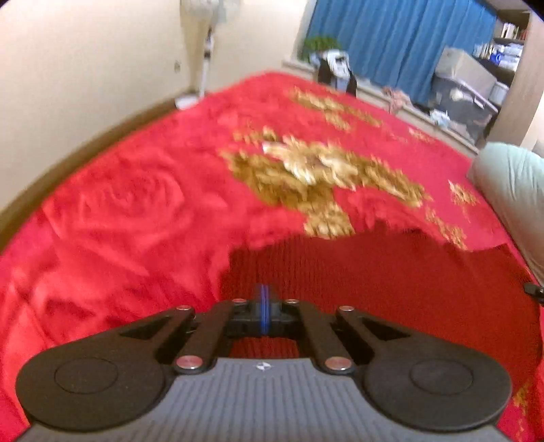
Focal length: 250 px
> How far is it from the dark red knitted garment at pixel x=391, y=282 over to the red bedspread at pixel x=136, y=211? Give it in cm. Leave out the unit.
33.9
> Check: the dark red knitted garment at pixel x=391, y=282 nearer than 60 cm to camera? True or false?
True.
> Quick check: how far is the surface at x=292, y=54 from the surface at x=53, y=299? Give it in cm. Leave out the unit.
212.5
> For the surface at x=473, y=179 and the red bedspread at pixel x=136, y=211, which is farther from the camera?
surface at x=473, y=179
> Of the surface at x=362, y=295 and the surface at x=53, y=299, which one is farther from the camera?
surface at x=362, y=295
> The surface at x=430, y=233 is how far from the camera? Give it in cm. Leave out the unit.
43.8
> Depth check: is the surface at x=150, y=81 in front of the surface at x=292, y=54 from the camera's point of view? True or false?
True.
